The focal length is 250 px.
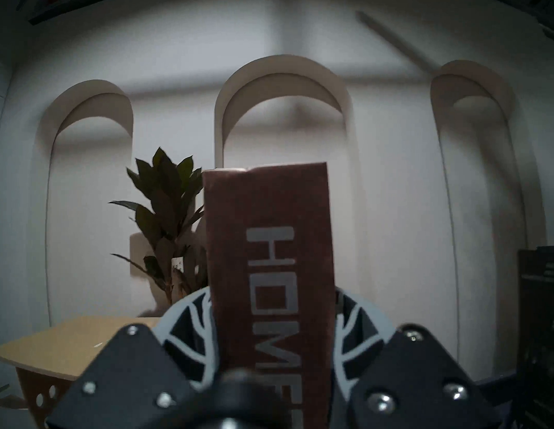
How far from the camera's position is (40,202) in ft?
4.823

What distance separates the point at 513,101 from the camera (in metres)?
1.445

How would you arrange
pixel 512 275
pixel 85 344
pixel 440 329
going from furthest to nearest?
1. pixel 512 275
2. pixel 440 329
3. pixel 85 344

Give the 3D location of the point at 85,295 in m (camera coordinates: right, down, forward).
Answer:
(-1.236, 0.525, 1.469)

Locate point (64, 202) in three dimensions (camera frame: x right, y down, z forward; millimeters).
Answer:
(-1444, -79, 1537)

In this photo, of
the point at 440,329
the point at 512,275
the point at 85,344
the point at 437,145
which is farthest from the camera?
the point at 512,275

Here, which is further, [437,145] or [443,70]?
[443,70]

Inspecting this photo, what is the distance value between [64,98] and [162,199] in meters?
1.277

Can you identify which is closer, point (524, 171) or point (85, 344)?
point (85, 344)

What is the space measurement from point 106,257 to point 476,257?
7.770ft

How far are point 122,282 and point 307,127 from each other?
4.954ft

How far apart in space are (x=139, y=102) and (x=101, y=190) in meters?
0.620

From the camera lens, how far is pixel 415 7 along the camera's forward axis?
4.858 ft

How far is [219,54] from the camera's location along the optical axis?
144.4cm

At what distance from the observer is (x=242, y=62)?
4.709ft

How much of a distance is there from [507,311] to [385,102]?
162.6cm

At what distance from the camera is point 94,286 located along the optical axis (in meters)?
1.473

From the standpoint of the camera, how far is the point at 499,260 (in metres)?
1.471

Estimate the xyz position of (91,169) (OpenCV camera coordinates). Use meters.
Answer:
(-1.245, -0.300, 1.556)

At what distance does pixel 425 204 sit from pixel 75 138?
2306mm

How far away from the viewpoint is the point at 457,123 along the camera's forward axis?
1.580 meters

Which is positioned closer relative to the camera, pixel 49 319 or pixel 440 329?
pixel 440 329

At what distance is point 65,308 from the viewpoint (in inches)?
57.75
